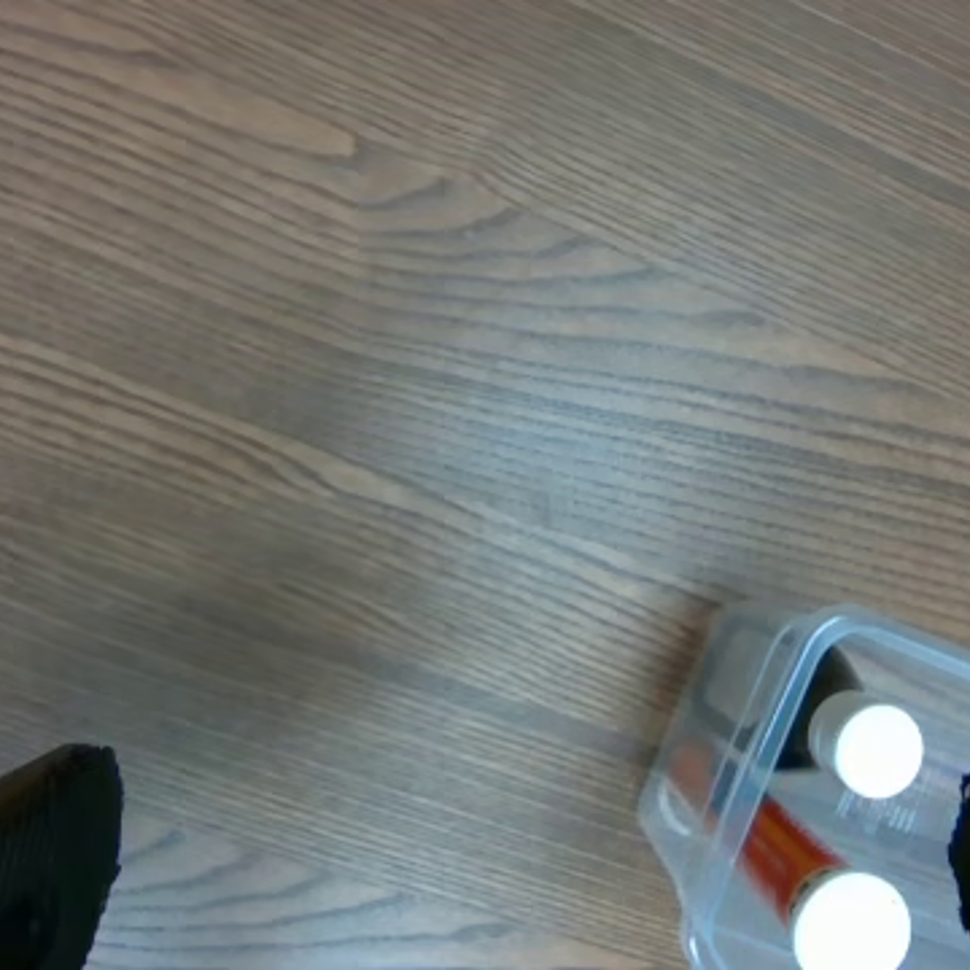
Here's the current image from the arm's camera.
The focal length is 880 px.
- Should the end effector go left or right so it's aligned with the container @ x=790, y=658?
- Right, I think.
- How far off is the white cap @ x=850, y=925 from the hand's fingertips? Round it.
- Roughly 20 centimeters.
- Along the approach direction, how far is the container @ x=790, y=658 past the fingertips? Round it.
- That'd be 17 centimeters.
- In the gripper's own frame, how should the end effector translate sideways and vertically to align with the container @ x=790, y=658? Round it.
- It's 9 centimeters to the right and 11 centimeters down.
